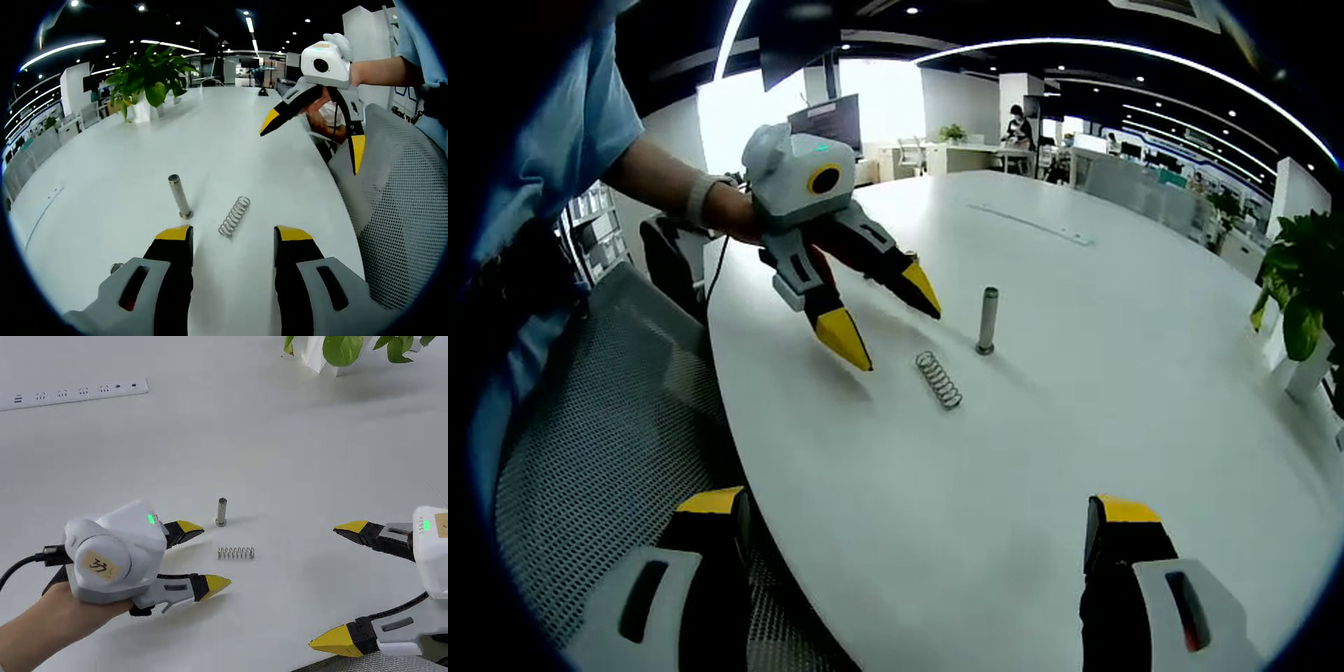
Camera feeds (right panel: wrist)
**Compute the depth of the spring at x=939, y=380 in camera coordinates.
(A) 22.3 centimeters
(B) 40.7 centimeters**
A

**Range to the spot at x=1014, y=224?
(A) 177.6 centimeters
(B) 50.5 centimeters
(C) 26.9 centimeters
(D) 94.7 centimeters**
B

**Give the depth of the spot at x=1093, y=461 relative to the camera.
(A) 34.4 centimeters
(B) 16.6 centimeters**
B

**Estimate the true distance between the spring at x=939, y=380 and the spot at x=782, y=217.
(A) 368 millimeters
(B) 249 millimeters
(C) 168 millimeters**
C

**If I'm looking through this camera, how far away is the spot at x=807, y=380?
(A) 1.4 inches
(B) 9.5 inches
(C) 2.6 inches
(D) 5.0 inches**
B

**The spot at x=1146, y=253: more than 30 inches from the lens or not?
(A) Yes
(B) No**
B

